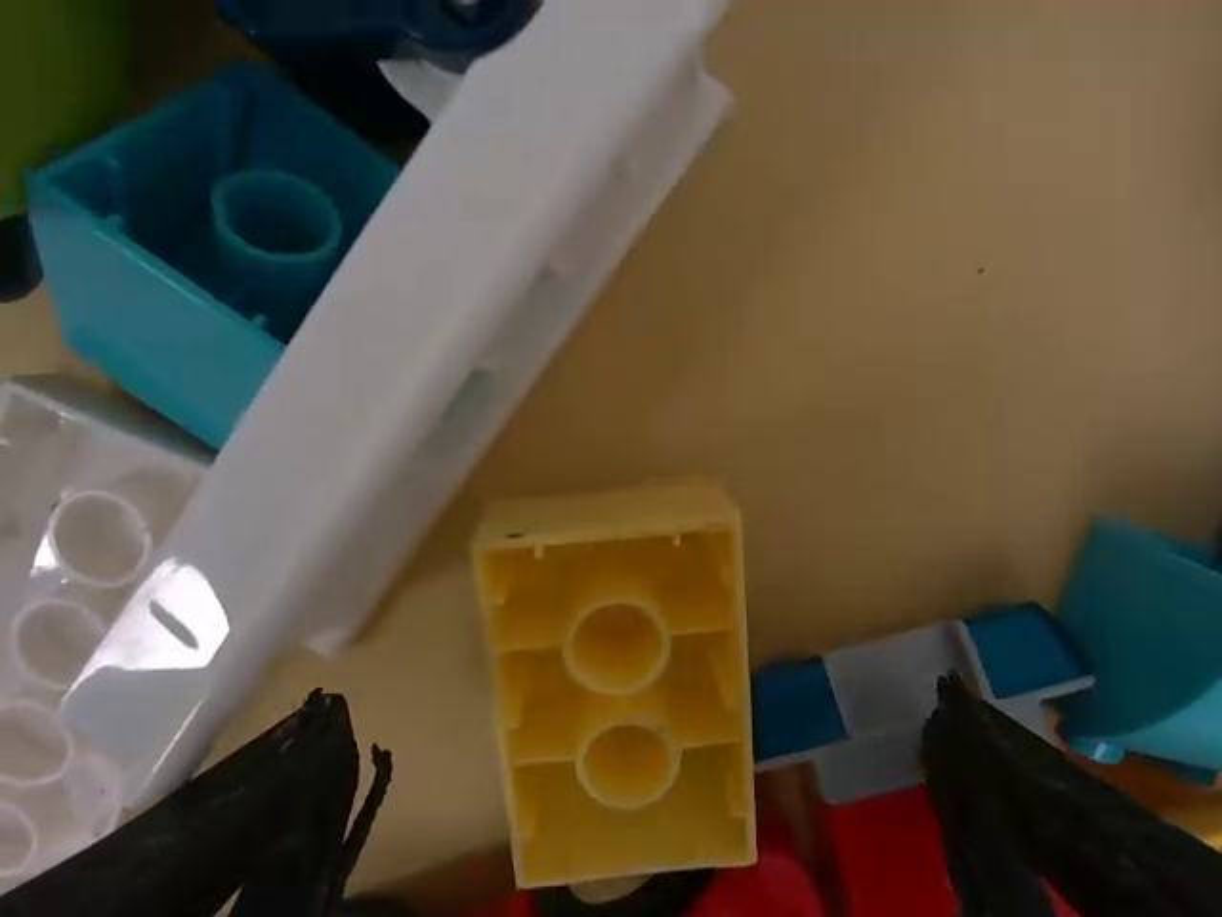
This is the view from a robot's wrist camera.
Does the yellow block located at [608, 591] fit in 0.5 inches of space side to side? No
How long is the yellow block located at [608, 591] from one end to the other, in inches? 2.0
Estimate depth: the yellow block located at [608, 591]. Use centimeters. 9.3
